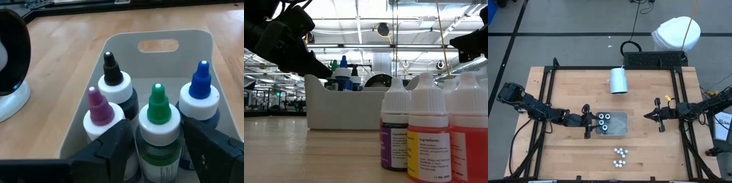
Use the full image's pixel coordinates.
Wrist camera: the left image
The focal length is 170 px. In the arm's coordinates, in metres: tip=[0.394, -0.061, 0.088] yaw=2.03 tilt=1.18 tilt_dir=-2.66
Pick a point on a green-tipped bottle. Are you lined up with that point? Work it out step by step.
Green-tipped bottle: pixel (158, 119)
Where the gripper would land if lowered vertically: (155, 122)
Gap right in the image ≈ 0.001 m
Gap up in the image ≈ -0.006 m
Image right, in the arm's axes = (cos(yaw), sin(yaw)) = (cos(2.03), sin(2.03)) = (-0.443, 0.896)
Image up, in the arm's axes = (-sin(yaw), cos(yaw)) = (-0.896, -0.443)
Move = gap right × image right + gap up × image up = 0.001 × (-0.443, 0.896) + (-0.006) × (-0.896, -0.443) = (0.005, 0.004) m
New position = tip + move = (0.394, -0.061) + (0.005, 0.004) = (0.399, -0.057) m
Distance to move = √(0.005² + 0.004²) = 0.006 m
Lined up (within 0.02 m)? 0.006 < 0.02, so yes
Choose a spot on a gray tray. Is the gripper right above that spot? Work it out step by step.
Gray tray: pixel (159, 37)
Where the gripper would land if lowered vertically: (155, 122)
Gap right in the image ≈ 0.016 m
Gap up in the image ≈ 0.154 m
Image right, in the arm's axes = (cos(yaw), sin(yaw)) = (cos(2.03), sin(2.03)) = (-0.443, 0.896)
Image up, in the arm's axes = (-sin(yaw), cos(yaw)) = (-0.896, -0.443)
Move = gap right × image right + gap up × image up = 0.016 × (-0.443, 0.896) + 0.154 × (-0.896, -0.443) = (-0.145, -0.054) m
New position = tip + move = (0.394, -0.061) + (-0.145, -0.054) = (0.249, -0.115) m
Distance to move = √((-0.145)² + (-0.054)²) = 0.155 m
Lined up (within 0.02 m)? 0.155 ≥ 0.02, so no
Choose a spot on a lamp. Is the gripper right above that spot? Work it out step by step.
Lamp: pixel (2, 50)
Where the gripper would land if lowered vertically: (155, 122)
Gap right in the image ≈ -0.195 m
Gap up in the image ≈ 0.129 m
Image right, in the arm's axes = (cos(yaw), sin(yaw)) = (cos(2.03), sin(2.03)) = (-0.443, 0.896)
Image up, in the arm's axes = (-sin(yaw), cos(yaw)) = (-0.896, -0.443)
Move = gap right × image right + gap up × image up = -0.195 × (-0.443, 0.896) + 0.129 × (-0.896, -0.443) = (-0.029, -0.232) m
New position = tip + move = (0.394, -0.061) + (-0.029, -0.232) = (0.365, -0.293) m
Distance to move = √((-0.029)² + (-0.232)²) = 0.234 m
Lined up (within 0.02 m)? 0.234 ≥ 0.02, so no
